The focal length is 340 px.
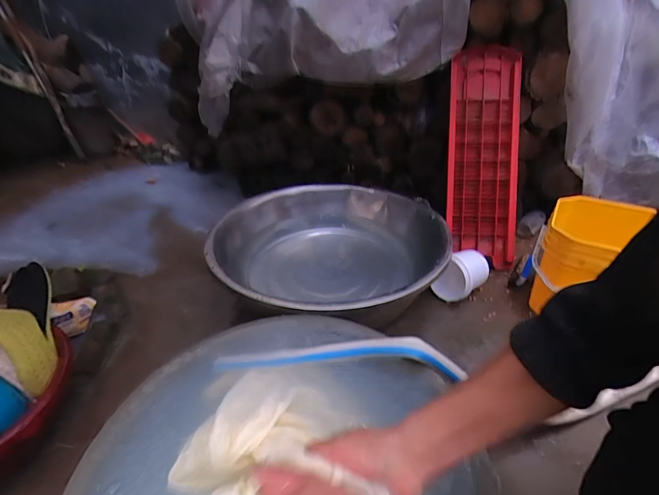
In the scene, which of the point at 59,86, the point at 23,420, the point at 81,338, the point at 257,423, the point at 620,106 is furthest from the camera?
the point at 59,86

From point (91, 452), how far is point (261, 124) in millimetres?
1048

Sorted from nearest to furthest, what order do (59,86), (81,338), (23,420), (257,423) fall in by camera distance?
1. (257,423)
2. (23,420)
3. (81,338)
4. (59,86)

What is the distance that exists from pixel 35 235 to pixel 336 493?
1.40m

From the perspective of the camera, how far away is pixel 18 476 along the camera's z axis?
57.9cm

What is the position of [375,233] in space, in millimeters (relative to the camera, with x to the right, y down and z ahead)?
(145, -43, 1076)

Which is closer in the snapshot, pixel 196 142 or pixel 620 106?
pixel 620 106

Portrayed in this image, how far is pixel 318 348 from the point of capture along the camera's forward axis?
57.8cm

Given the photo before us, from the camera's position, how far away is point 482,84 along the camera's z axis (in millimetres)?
1017

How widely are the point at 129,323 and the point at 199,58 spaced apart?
3.283 ft

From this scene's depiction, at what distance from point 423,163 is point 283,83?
21.47 inches

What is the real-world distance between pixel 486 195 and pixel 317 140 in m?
0.62

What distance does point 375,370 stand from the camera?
561 mm

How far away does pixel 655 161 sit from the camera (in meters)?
0.99

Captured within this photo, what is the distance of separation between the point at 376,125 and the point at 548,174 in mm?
581

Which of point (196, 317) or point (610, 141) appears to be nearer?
point (196, 317)

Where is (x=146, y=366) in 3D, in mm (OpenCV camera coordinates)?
(-453, 295, 853)

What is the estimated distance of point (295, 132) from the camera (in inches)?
48.83

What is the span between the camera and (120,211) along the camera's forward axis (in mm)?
1359

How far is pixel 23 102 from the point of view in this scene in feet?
4.92

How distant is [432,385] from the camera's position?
0.55 meters

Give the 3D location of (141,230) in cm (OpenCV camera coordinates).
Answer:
(-67.0, -6.0, 123.0)
